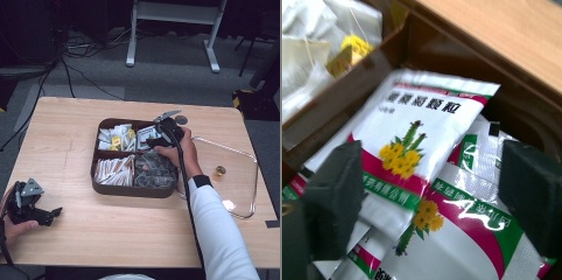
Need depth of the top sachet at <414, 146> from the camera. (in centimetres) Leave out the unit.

11

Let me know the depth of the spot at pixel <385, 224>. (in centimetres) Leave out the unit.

10

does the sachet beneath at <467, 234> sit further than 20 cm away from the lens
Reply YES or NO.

NO

